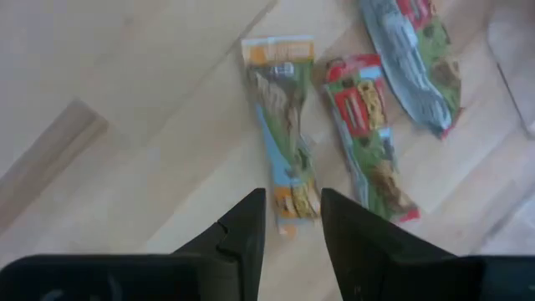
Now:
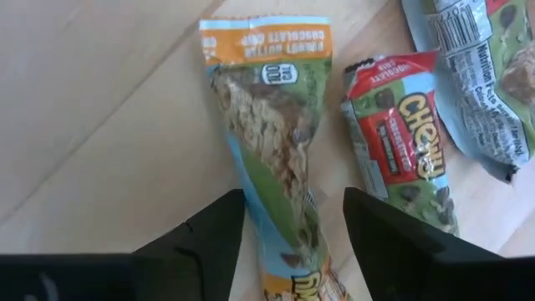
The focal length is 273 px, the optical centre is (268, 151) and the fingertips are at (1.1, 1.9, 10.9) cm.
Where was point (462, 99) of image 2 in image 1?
[407, 82]
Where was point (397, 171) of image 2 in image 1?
[357, 127]
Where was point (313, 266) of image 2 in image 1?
[303, 179]
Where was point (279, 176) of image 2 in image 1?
[284, 124]
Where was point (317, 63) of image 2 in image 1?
[306, 62]
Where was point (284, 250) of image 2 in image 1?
[286, 166]
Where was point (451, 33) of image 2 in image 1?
[394, 41]
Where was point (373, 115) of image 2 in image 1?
[341, 92]
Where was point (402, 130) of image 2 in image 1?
[359, 102]
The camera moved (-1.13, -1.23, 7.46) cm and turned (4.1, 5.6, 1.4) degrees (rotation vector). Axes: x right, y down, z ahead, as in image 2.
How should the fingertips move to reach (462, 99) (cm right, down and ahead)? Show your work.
In image 1: (407, 82)
Lens distortion: small
Corrected for the turn = (407, 82) rotated by (-4.1, -5.6, -1.4) degrees = (372, 102)
Disparity in x = 372 - 462 = -90 px
Pixels from centre = 372 - 268 = 104 px
Depth = (focal length · move right - pixels from centre · move ahead) / disparity = (273 · (-1.13) - 104 · 7.46) / (-90) = (-308.49 - 775.84) / (-90) = -1084.33 / (-90) = 12.0 cm
Right of the camera ≈ 8.7 cm
Down from the camera ≈ -2.3 cm
From the fingertips = (right, down, depth) - fingertips = (8.7, -2.3, 12.0) - (1.1, 1.9, 10.9) = (7.6, -4.2, 1.1) cm
Between the fingers? no
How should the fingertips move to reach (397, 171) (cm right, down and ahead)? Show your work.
In image 1: (357, 127)
Lens distortion: small
Corrected for the turn = (357, 127) rotated by (-4.1, -5.6, -1.4) degrees = (328, 145)
Disparity in x = 328 - 397 = -69 px
Pixels from centre = 328 - 268 = 60 px
Depth = (focal length · move right - pixels from centre · move ahead) / disparity = (273 · (-1.13) - 60 · 7.46) / (-69) = (-308.49 - 447.6) / (-69) = -756.09 / (-69) = 11.0 cm
Right of the camera = (x - centre x) · depth / focal length = (397 - 268) · 11.0 / 273 = 5.2 cm
Down from the camera = (y - centre y) · depth / focal length = (171 - 151) · 11.0 / 273 = 0.8 cm
From the fingertips = (right, down, depth) - fingertips = (5.2, 0.8, 11.0) - (1.1, 1.9, 10.9) = (4.1, -1.1, 0.1) cm
Between the fingers? maybe
